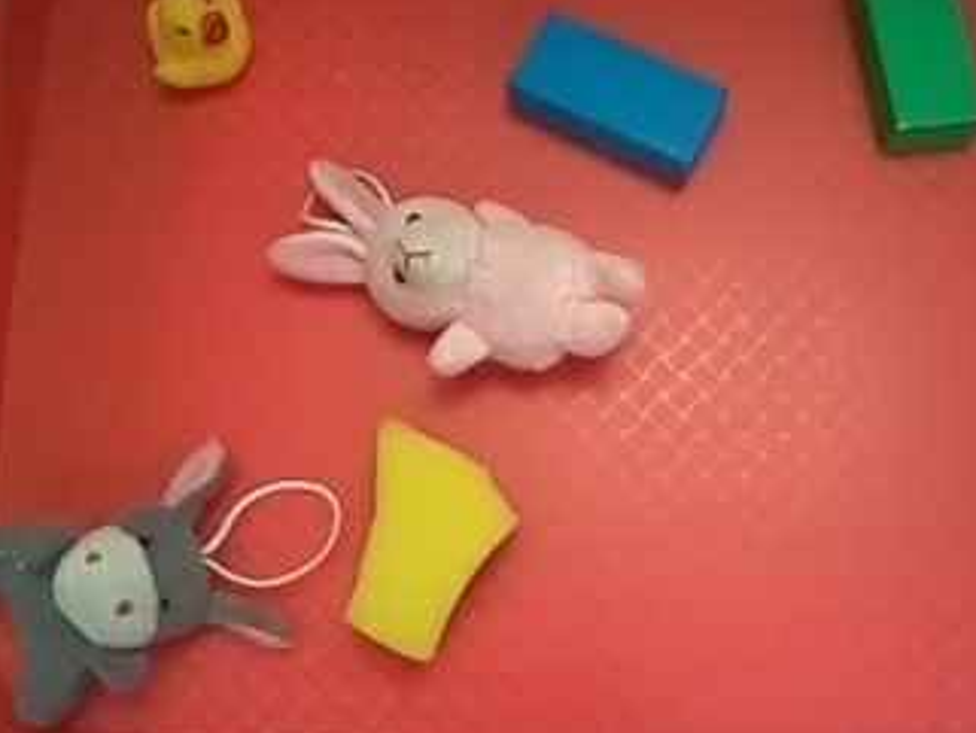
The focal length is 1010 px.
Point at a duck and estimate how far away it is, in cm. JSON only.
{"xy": [196, 38], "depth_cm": 29.2}
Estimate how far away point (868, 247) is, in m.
0.296
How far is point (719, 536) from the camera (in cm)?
28.6
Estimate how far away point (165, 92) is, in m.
0.302
